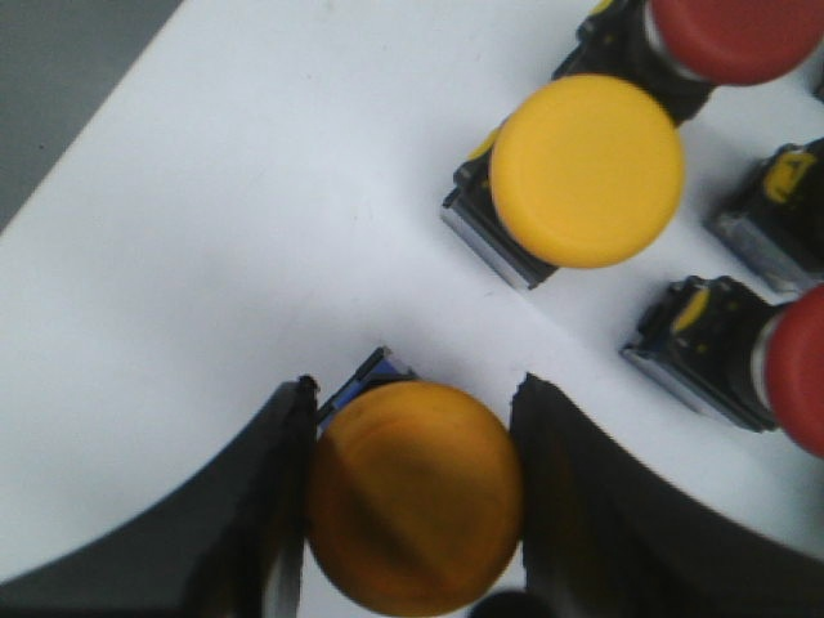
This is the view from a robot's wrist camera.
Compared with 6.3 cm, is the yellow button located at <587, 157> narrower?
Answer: yes
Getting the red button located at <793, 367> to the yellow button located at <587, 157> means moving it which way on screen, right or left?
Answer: left
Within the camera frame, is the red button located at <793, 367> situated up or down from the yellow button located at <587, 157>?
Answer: down
